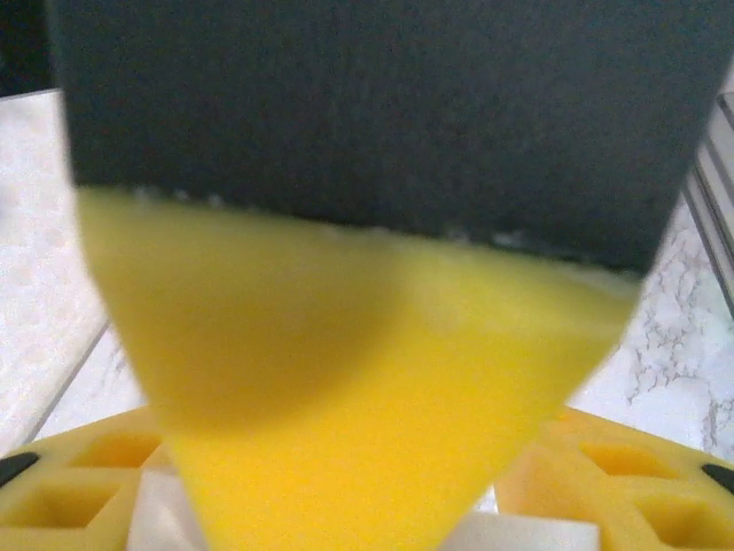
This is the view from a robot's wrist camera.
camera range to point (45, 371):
0.55 m
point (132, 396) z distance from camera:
0.51 m
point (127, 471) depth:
0.06 m
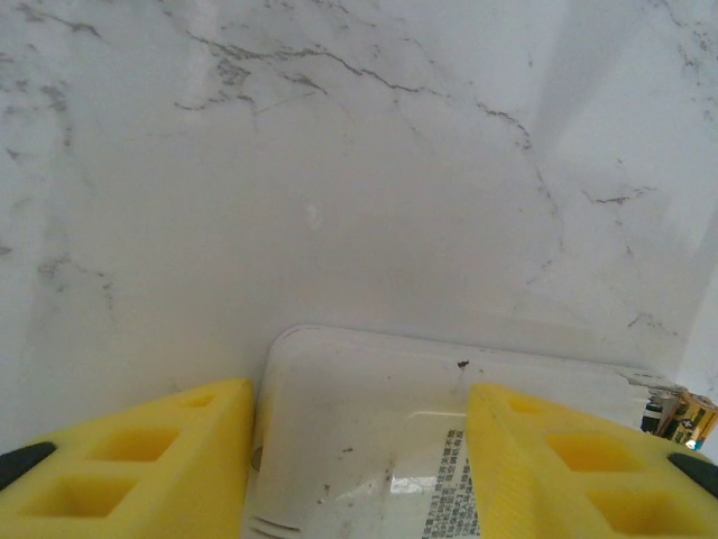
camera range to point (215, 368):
0.09 m
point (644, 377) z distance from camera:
0.13 m
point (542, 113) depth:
0.11 m
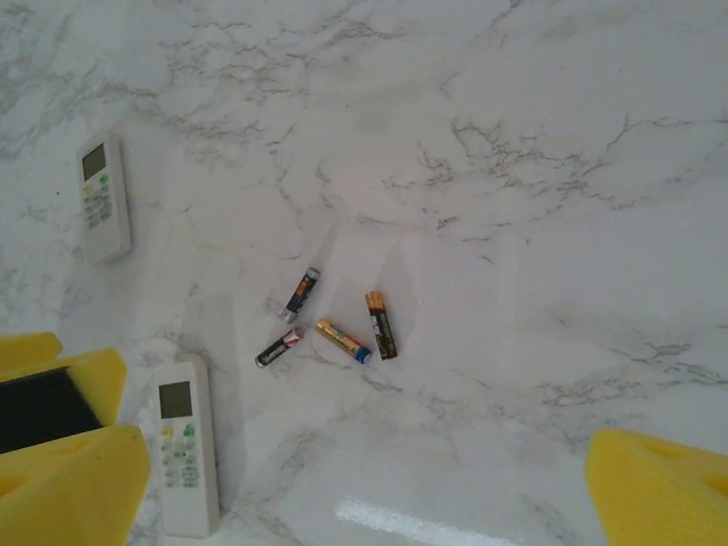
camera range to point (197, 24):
0.41 m
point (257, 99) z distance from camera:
0.36 m
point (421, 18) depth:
0.29 m
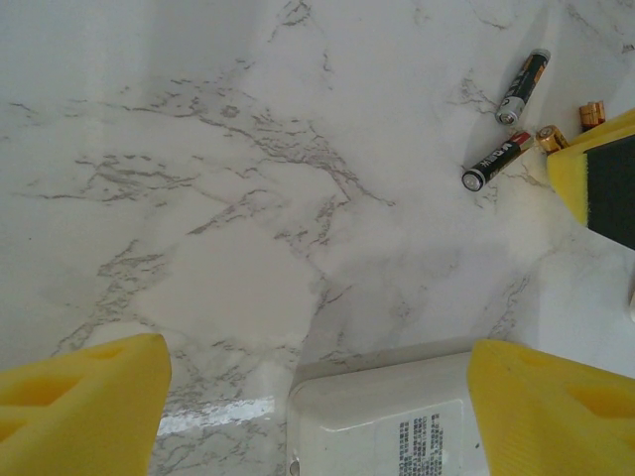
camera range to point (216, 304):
0.13 m
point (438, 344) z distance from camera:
0.17 m
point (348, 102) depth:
0.15 m
